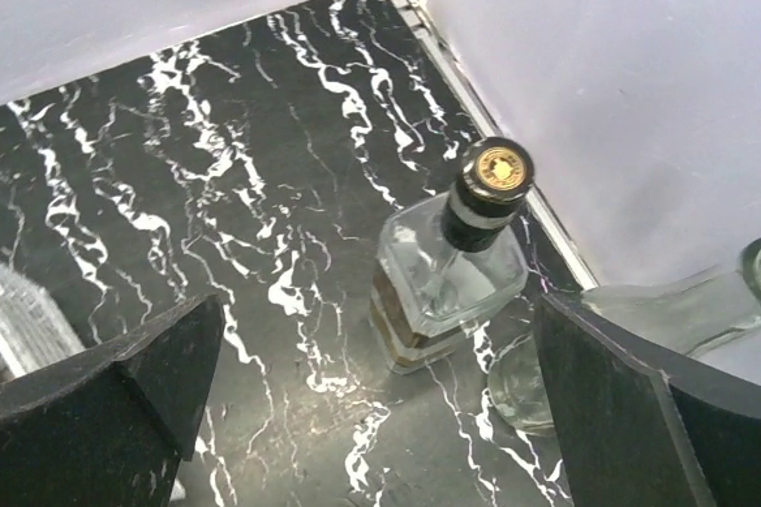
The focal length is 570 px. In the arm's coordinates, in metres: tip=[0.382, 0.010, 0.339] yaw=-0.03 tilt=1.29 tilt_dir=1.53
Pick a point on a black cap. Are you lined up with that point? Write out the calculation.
Black cap: pixel (491, 185)
Going straight down, the gripper lands at: (357, 426)
Offset right in the image ≈ 0.046 m
Offset up in the image ≈ 0.061 m
Image right, in the arm's axes = (cos(yaw), sin(yaw)) = (cos(-0.03), sin(-0.03)) = (1.000, -0.030)
Image up, in the arm's axes = (-sin(yaw), cos(yaw)) = (0.030, 1.000)
Move = offset right * image right + offset up * image up = 0.046 * (1.000, -0.030) + 0.061 * (0.030, 1.000) = (0.048, 0.060) m
Target = tip + move = (0.382, 0.010) + (0.048, 0.060) = (0.430, 0.070) m
Distance to move = sqrt(0.048^2 + 0.060^2) = 0.077 m
Lined up (within 0.02 m)? 0.077 >= 0.02, so no
